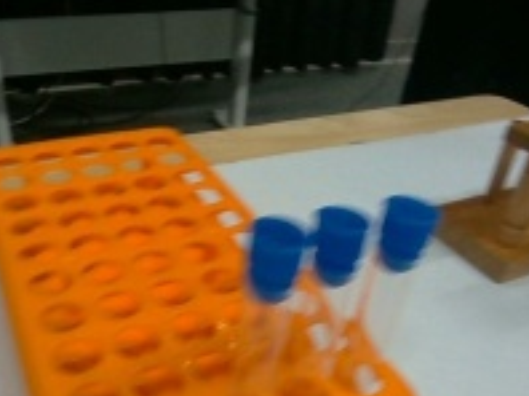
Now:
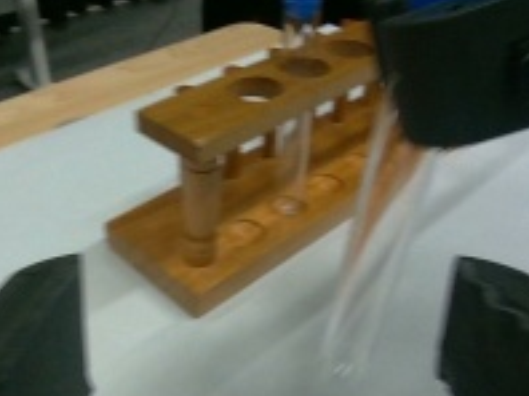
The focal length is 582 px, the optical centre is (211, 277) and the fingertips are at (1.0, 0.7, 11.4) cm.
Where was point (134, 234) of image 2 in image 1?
[453, 218]
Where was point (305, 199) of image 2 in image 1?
out of view
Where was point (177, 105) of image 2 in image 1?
out of view
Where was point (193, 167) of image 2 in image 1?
out of view
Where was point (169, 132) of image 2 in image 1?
out of view
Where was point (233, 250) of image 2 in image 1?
out of view
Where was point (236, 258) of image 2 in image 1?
out of view
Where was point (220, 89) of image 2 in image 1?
out of view
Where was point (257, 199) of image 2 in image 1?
out of view
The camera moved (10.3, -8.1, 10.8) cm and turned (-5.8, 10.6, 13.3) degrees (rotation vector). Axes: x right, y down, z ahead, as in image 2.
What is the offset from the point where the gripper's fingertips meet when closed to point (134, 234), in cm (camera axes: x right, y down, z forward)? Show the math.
Match in image 1: (453, 218)
Lens distortion: small
With the camera's turn undone = (453, 218) rotated by (5.8, -10.6, -13.3) degrees = (313, 122)
Parallax in x = 313 - 134 = 179 px
Pixels from centre = 313 - 211 = 102 px
Depth = (focal length · move right - pixels from centre · move ahead) / parallax = (582 · 10.3 - 102 · 10.8) / 179 = (5994.6 - 1101.6) / 179 = 4893 / 179 = 27.3 cm
Right of the camera = (x - centre x) · depth / focal length = (134 - 211) · 27.3 / 582 = -3.6 cm
Down from the camera = (y - centre y) · depth / focal length = (234 - 277) · 27.3 / 582 = -2.0 cm
From the fingertips = (right, down, depth) - fingertips = (-3.6, -2.0, 27.3) - (1.0, 0.7, 11.4) = (-4.6, -2.7, 15.9) cm
Between the fingers? no
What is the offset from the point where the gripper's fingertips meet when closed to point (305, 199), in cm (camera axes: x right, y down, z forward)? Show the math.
Match in image 1: out of view, so can't triangulate
Depth by eye ≈ 29.5 cm
Right of the camera = (x - centre x) · depth / focal length = (305 - 211) · 29.5 / 582 = 4.8 cm
Down from the camera = (y - centre y) · depth / focal length = (199 - 277) · 29.5 / 582 = -4.0 cm
From the fingertips = (right, down, depth) - fingertips = (4.8, -4.0, 29.5) - (1.0, 0.7, 11.4) = (3.8, -4.7, 18.1) cm
Between the fingers? no
